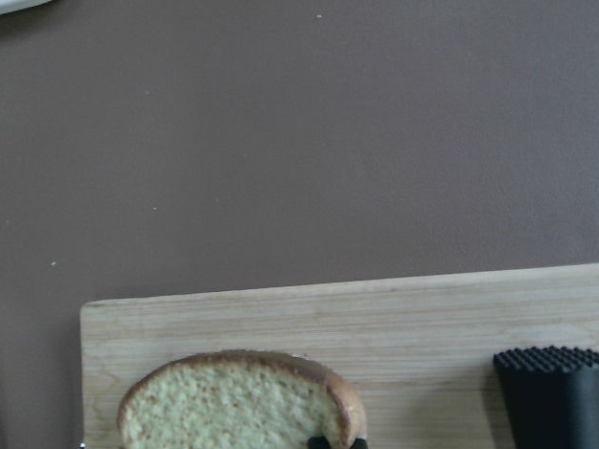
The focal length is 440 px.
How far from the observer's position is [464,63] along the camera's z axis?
0.196 meters

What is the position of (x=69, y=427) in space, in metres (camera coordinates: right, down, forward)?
(-0.116, 0.103, 0.223)

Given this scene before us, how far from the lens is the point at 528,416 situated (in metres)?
0.139

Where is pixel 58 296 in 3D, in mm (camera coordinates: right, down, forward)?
(-126, 38, 233)

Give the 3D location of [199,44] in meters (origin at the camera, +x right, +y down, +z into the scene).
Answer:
(-0.051, -0.093, 0.228)

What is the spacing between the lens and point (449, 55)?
0.198 meters

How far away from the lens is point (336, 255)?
0.657 feet

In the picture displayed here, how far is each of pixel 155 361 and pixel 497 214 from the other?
6.30 inches

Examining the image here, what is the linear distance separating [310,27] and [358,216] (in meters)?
0.096

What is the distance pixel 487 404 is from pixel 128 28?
0.249m

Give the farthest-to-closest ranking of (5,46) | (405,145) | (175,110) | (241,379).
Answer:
(5,46) → (175,110) → (405,145) → (241,379)

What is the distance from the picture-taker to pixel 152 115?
0.230 m

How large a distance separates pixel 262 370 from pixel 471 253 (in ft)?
0.323

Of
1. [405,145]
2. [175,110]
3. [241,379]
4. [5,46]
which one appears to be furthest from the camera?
[5,46]

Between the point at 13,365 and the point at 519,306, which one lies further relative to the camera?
the point at 13,365

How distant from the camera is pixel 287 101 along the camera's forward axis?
214 mm

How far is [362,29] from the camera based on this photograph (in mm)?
208

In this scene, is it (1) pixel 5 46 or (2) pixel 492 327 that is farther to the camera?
(1) pixel 5 46

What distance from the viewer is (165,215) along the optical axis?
0.223m

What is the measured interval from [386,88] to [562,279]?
0.108 m

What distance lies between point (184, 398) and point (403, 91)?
15.9 cm

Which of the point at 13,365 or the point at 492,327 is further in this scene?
the point at 13,365

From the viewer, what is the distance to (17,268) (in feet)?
0.790
